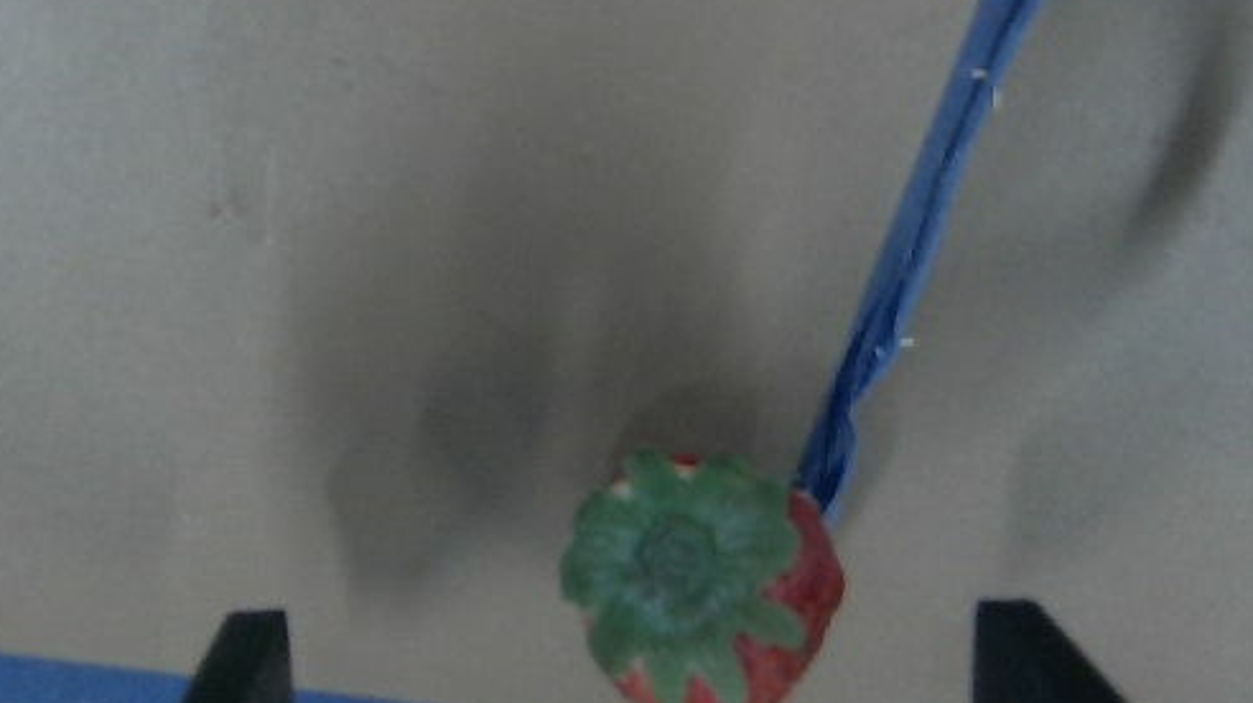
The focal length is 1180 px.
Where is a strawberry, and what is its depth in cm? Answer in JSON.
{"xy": [704, 576], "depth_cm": 13.0}
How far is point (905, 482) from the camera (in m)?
0.157
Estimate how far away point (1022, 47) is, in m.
0.133
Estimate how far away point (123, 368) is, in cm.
14.3
